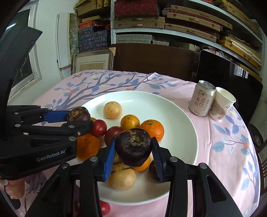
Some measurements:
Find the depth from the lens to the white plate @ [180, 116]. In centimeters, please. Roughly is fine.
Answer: 21 centimeters
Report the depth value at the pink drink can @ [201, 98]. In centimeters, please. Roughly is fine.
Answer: 22 centimeters
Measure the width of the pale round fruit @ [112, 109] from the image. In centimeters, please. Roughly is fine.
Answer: 4 centimeters
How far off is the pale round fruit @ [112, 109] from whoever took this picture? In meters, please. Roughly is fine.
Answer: 0.22 meters
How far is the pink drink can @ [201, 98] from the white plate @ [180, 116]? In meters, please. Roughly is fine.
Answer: 0.09 meters
